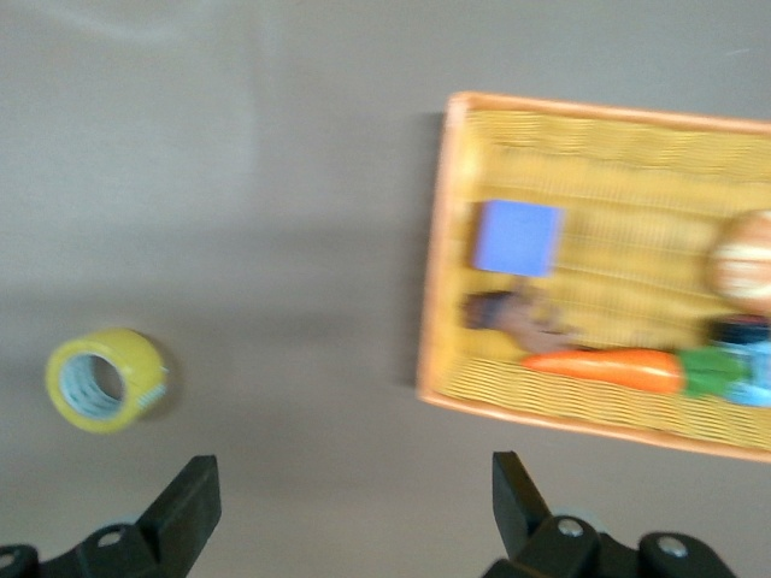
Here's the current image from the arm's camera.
On the horizontal interval spanning the centers of the tape and the purple block @ (518, 231), which end, left or right, is the purple block @ (518, 231) at?
=> right
Hooking the yellow basket @ (648, 186) and towing it rightward across the picture would take it which way, toward the centre or away from the centre?
=> away from the centre
Suppose you stand behind the camera facing the same way. Which shoulder, right or left, is the orange carrot closer to?
=> right
If you convert top-origin pixel y to y-up coordinates using y' = height - y, which has the smaller y', the orange carrot or the purple block @ (518, 231)?
=> the orange carrot
If this photo were mirrored left-to-right, would the orange carrot appear on the left or right of the brown toy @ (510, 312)?
=> left
To hide the brown toy, which half of the photo should you cover, the left or right?
=> right
